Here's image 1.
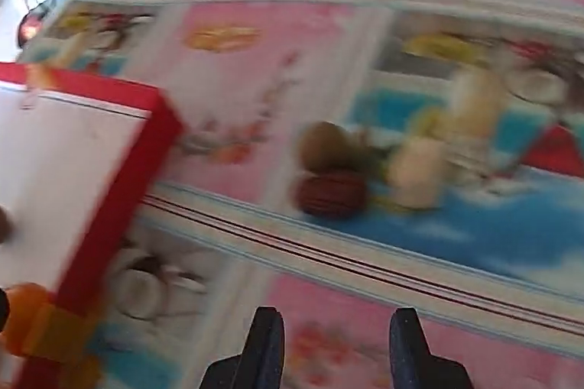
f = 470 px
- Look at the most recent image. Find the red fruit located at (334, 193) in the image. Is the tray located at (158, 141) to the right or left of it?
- Left
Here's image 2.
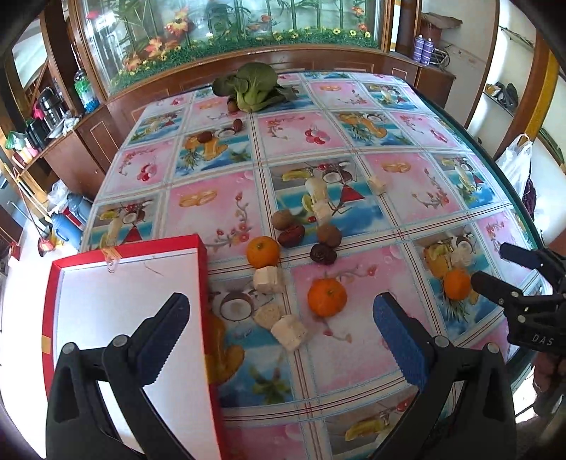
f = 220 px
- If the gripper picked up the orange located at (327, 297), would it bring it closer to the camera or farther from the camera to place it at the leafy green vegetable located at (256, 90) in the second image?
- Farther
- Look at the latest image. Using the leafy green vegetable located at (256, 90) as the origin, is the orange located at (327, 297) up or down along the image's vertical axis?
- Down
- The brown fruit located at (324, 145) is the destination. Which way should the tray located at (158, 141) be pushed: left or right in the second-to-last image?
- Right
